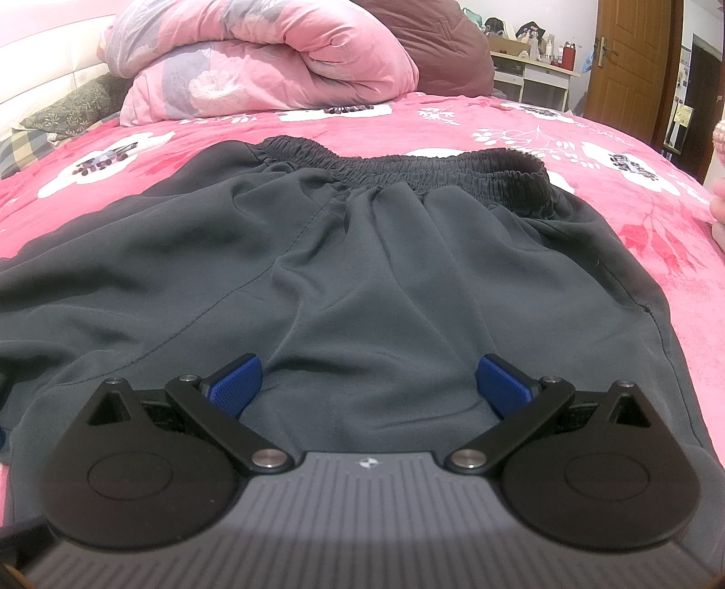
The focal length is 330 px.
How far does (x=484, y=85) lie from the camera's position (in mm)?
874

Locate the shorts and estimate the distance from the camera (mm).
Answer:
(363, 272), 163 mm

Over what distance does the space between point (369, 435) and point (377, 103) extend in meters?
0.669

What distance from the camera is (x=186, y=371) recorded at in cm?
12.9

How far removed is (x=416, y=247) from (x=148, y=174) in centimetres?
37.9

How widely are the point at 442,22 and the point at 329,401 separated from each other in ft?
3.258

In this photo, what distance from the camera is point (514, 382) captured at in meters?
0.098

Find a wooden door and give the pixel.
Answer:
(630,64)

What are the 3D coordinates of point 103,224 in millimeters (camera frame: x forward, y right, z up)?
(212, -216, 44)

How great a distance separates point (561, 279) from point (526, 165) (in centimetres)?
10.7

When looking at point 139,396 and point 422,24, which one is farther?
point 422,24

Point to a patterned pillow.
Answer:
(68,111)

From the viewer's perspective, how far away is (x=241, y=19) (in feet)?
1.567

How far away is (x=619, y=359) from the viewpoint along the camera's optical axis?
0.130 meters

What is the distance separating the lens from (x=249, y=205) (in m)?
0.209

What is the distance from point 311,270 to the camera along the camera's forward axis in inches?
7.26

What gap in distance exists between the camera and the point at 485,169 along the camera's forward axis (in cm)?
27.7

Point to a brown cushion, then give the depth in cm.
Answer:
(449, 50), 77.2 cm

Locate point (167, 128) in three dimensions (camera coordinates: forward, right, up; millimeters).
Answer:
(525, -386, 288)

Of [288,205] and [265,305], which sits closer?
[265,305]

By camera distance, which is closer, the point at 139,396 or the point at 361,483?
the point at 361,483
